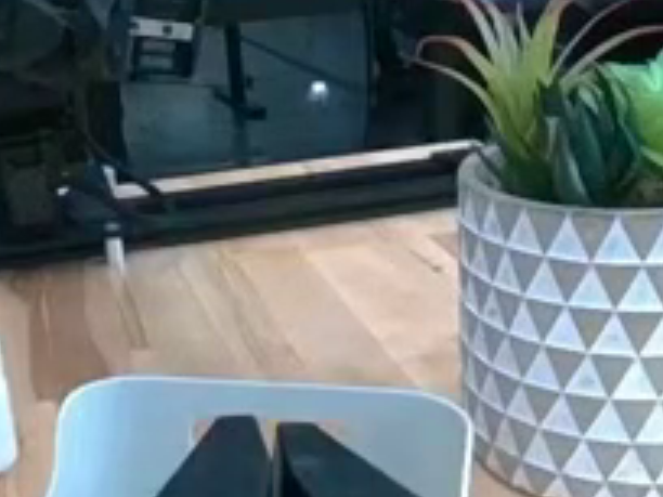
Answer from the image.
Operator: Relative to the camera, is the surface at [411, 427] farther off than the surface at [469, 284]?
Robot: nope
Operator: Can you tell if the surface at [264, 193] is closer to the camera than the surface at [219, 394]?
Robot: nope
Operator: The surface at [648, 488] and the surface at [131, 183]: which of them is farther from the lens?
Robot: the surface at [131, 183]
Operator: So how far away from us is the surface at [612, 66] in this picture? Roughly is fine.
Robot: about 42 centimeters
